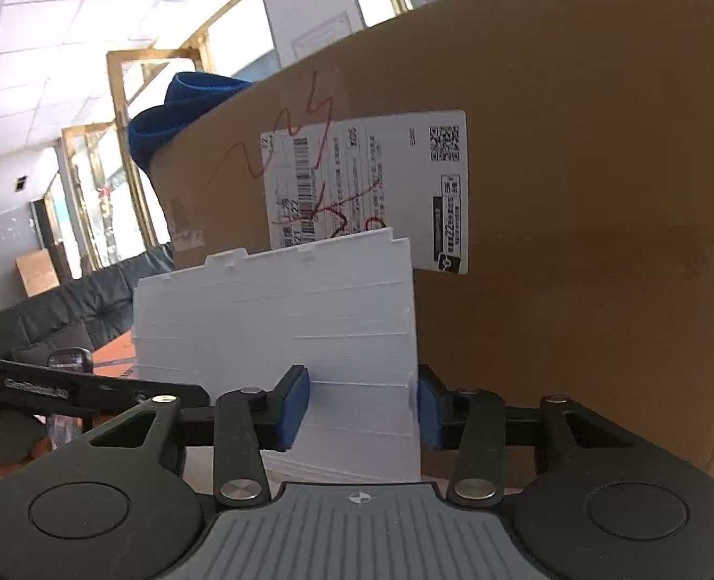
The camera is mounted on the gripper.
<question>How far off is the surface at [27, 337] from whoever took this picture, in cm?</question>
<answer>119.7</answer>
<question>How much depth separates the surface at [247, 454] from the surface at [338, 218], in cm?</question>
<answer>16.0</answer>
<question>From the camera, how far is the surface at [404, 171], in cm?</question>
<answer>19.6</answer>
